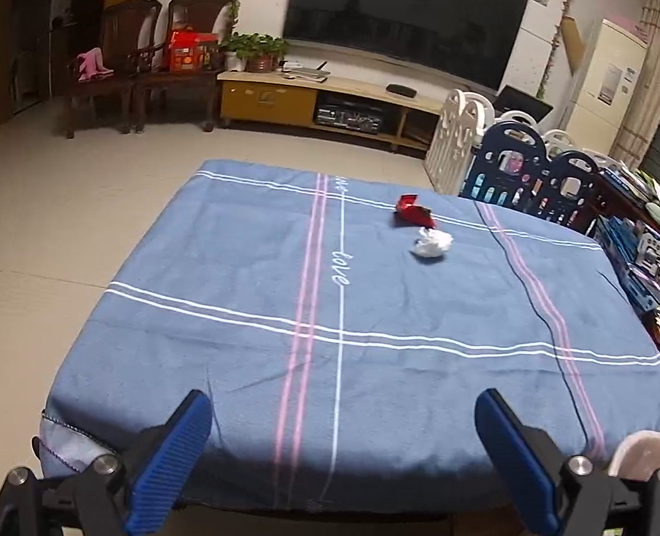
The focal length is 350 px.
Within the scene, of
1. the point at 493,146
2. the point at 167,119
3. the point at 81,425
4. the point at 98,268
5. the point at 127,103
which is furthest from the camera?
the point at 167,119

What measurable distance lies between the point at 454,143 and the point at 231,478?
6.064ft

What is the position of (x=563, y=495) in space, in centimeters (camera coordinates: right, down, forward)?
(5.4, 5.2, 5.5)

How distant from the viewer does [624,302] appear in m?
0.53

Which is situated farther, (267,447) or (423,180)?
(423,180)

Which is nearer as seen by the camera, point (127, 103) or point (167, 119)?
point (127, 103)

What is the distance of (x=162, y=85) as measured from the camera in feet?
6.29

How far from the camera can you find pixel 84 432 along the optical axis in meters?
0.24

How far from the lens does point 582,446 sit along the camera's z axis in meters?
0.28

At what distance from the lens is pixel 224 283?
1.273 feet

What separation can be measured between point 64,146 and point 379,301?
2.59 metres

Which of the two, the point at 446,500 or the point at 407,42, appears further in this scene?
the point at 407,42

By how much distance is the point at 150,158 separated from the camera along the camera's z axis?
1753mm

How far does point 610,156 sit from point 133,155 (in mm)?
3400

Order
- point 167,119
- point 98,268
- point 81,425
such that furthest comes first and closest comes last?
point 167,119, point 98,268, point 81,425

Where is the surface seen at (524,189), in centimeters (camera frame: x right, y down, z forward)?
(94.3, -40.2, 150.6)

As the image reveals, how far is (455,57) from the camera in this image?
2.18 m

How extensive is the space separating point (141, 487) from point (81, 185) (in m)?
1.94

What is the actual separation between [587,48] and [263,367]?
3.16 meters

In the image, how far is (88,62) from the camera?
72.93 inches

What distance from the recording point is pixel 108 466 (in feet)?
0.20

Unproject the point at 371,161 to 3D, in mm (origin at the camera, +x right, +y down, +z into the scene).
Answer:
(257, -672, 2124)

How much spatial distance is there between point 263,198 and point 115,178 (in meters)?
1.45
